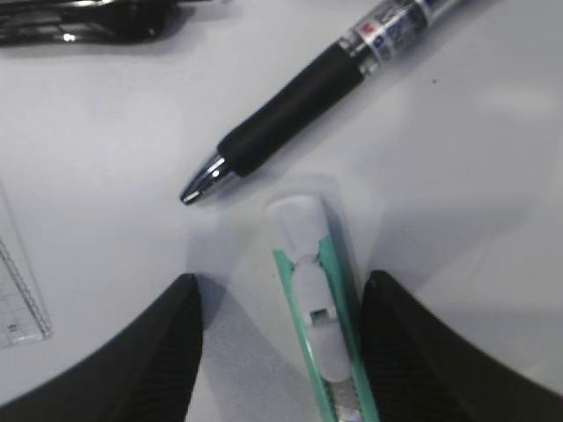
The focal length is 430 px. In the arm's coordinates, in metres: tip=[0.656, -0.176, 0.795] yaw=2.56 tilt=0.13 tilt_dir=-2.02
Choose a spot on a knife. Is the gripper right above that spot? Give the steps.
Knife: at (314, 300)
Spot straight below the gripper: (279, 285)
Offset right in the image: about 0.009 m
Offset up in the image: about 0.001 m
Image right, in the arm's axes = (cos(yaw), sin(yaw)) = (cos(2.56), sin(2.56)) = (-0.836, 0.549)
Image up, in the arm's axes = (-sin(yaw), cos(yaw)) = (-0.549, -0.836)
Move = offset right * image right + offset up * image up = 0.009 * (-0.836, 0.549) + 0.001 * (-0.549, -0.836) = (-0.008, 0.004) m
Goal = tip + move = (0.656, -0.176) + (-0.008, 0.004) = (0.648, -0.172) m
Distance to move = sqrt((-0.008)^2 + 0.004^2) = 0.009 m
Lined up (within 0.02 m)? 0.009 < 0.02, so yes
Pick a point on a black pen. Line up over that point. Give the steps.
Black pen: at (299, 98)
Spot straight below the gripper: (279, 285)
Offset right in the image: about 0.005 m
Offset up in the image: about 0.052 m
Image right, in the arm's axes = (cos(yaw), sin(yaw)) = (cos(2.56), sin(2.56)) = (-0.836, 0.549)
Image up, in the arm's axes = (-sin(yaw), cos(yaw)) = (-0.549, -0.836)
Move = offset right * image right + offset up * image up = 0.005 * (-0.836, 0.549) + 0.052 * (-0.549, -0.836) = (-0.033, -0.041) m
Goal = tip + move = (0.656, -0.176) + (-0.033, -0.041) = (0.623, -0.217) m
Distance to move = sqrt((-0.033)^2 + (-0.041)^2) = 0.053 m
Lined up already (within 0.02 m)? 0.053 >= 0.02, so no
